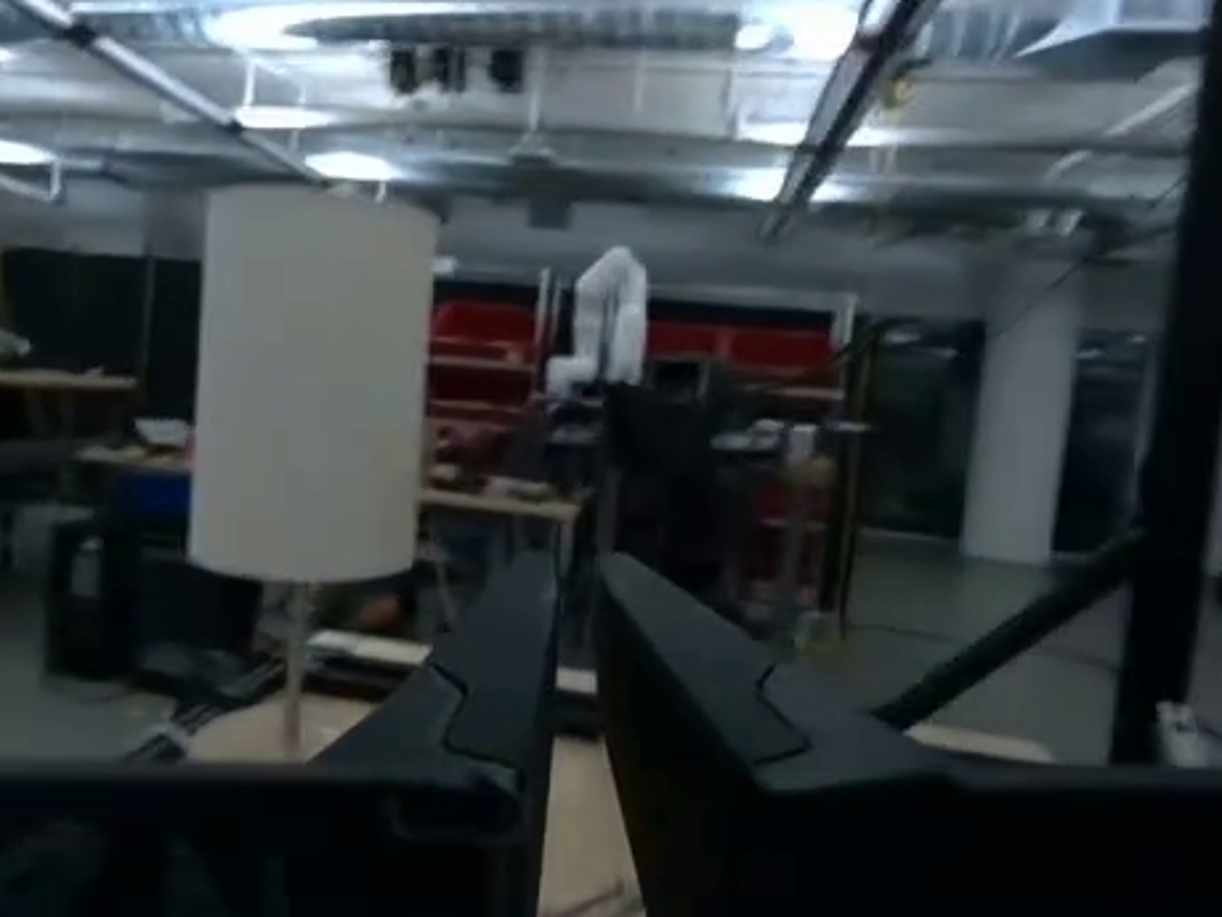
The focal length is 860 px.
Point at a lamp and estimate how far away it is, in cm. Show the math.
Pixel: (317, 261)
Opposite edges: (195, 465), (418, 476)
Span in pixels = sqrt((418 - 195)**2 + (476 - 465)**2) = 223 px
True span ~ 14.7 cm
Depth = focal length * true span / span in pixels = 860 * 14.7 / 223 = 56.7 cm
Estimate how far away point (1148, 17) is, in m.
3.00
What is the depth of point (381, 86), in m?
4.29
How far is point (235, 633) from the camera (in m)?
2.94
